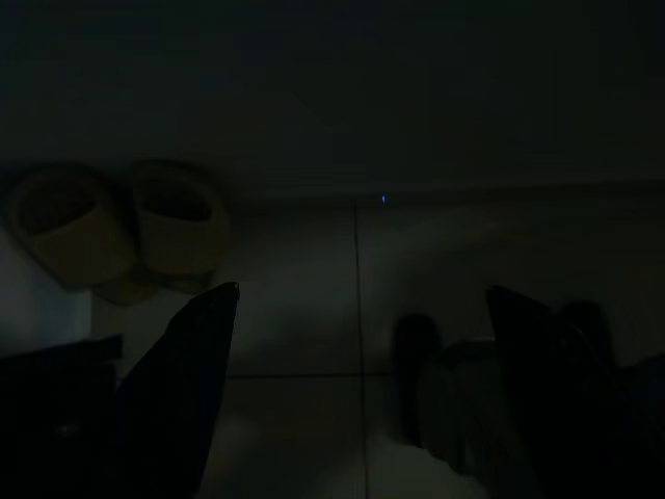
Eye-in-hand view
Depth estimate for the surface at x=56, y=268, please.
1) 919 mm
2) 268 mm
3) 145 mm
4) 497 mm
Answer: 4)
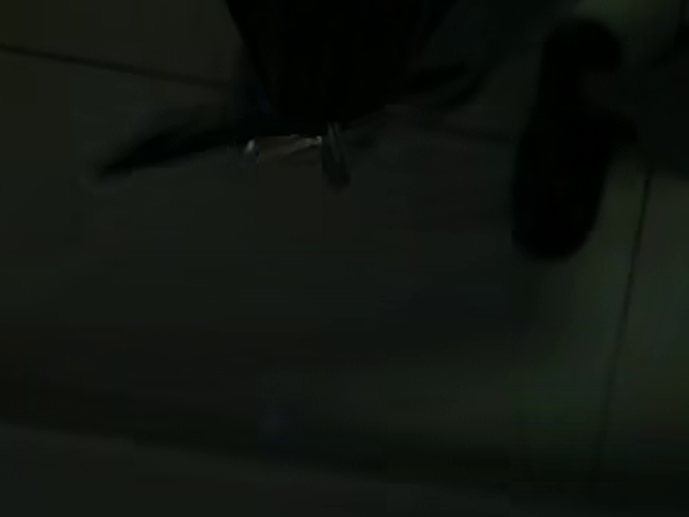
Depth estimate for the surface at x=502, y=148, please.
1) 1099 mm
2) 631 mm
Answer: 2)
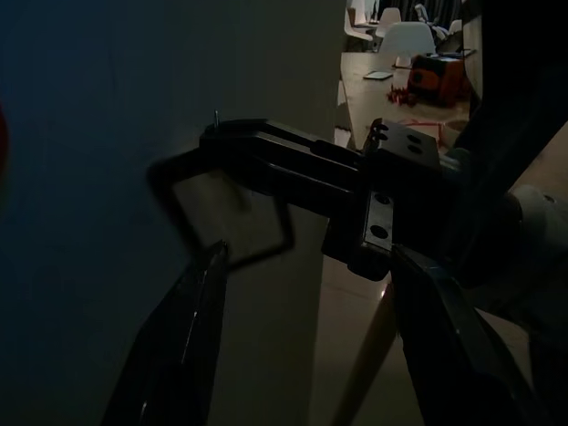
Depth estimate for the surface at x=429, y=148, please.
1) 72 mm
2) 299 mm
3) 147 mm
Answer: 3)
